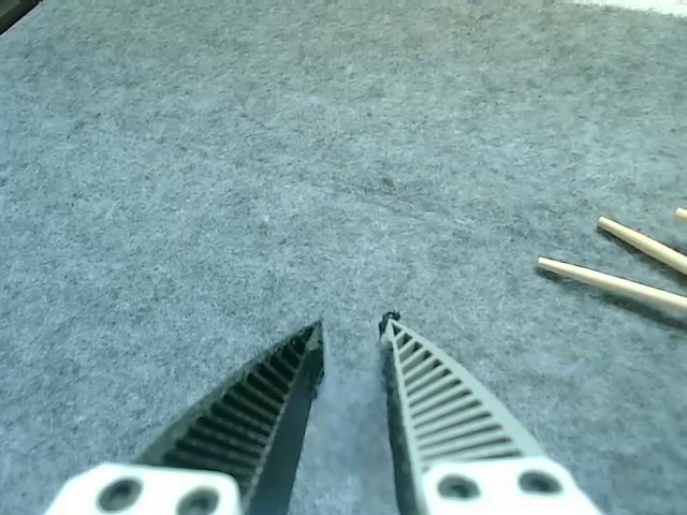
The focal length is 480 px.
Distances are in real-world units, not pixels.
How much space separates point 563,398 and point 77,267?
8.84 inches

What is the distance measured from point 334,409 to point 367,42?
21.9cm

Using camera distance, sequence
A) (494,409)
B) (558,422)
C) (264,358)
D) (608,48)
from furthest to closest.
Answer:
1. (608,48)
2. (558,422)
3. (264,358)
4. (494,409)

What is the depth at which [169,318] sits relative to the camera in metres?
0.216

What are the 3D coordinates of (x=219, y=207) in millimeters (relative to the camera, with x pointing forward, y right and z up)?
(246, -63, 26)

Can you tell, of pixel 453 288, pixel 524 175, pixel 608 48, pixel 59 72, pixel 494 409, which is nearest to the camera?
pixel 494 409

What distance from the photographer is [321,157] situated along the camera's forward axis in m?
0.250

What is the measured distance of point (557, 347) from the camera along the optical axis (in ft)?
0.578

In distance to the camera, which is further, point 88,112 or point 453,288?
point 88,112

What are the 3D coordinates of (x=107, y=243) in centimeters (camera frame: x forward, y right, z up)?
(24.7, -12.0, 0.8)

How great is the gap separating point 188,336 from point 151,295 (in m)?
0.031

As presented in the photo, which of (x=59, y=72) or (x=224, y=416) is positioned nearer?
(x=224, y=416)

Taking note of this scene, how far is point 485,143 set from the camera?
0.232m

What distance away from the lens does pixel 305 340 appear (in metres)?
0.134

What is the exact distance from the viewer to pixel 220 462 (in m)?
0.086

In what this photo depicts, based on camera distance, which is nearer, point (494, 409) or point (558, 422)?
point (494, 409)

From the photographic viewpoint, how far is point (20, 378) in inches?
8.39

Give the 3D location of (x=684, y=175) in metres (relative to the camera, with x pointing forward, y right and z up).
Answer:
(0.203, 0.143, 0.035)

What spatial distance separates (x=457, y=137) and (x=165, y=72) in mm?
200

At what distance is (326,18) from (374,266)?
7.56 inches

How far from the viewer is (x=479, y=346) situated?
0.596 feet

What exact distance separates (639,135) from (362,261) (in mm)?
137

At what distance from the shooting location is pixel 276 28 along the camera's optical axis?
320 mm
